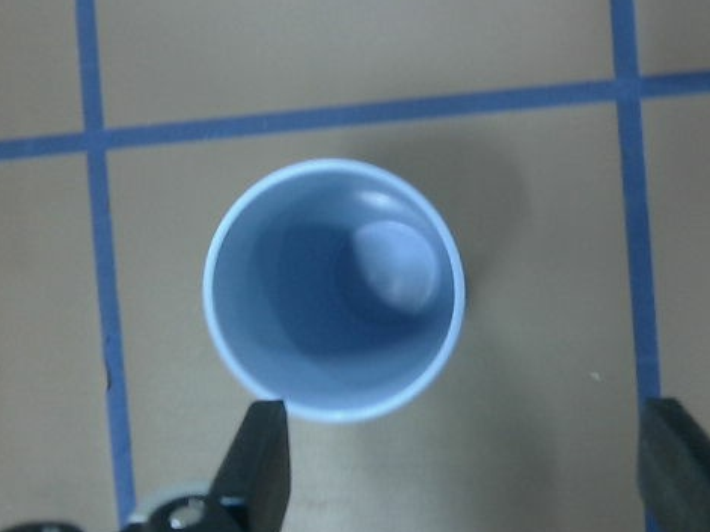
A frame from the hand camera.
Looking through the camera, pixel column 20, row 275 is about three hundred forty-two millimetres away.
Pixel column 630, row 466 appears at a camera distance of two hundred ninety millimetres.
Looking through the camera, pixel column 347, row 490 is about three hundred fifteen millimetres away.
